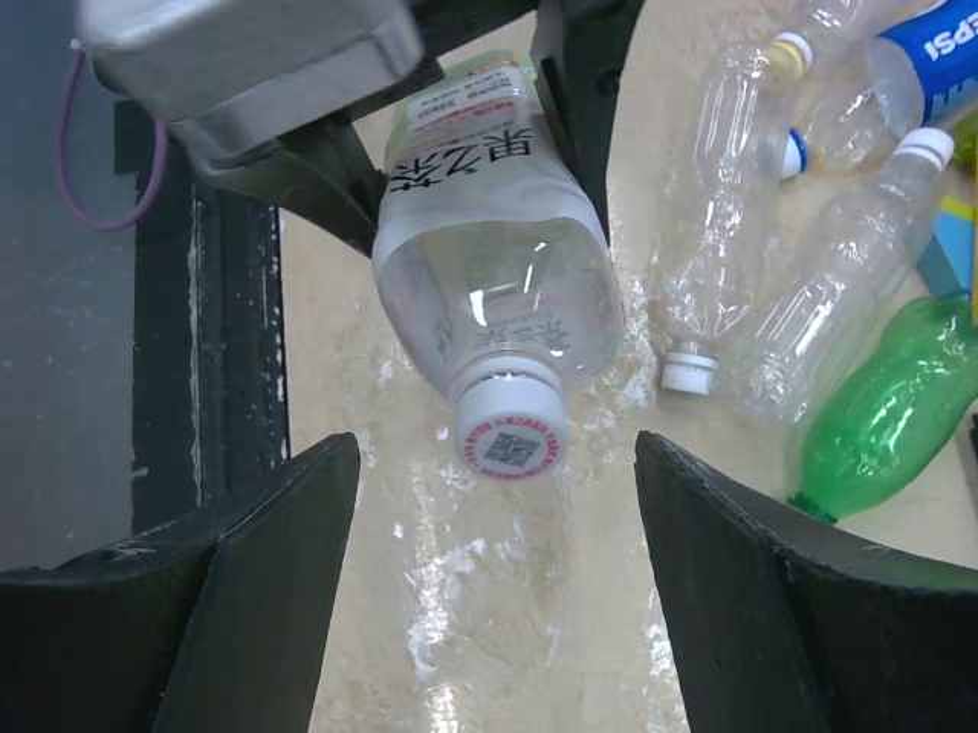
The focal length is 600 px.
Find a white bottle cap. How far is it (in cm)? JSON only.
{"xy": [511, 416], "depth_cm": 14.7}
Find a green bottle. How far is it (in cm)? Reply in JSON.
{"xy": [894, 413], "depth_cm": 32.5}
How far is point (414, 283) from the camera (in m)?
0.18
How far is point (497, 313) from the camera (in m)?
0.17
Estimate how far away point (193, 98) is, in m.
0.09
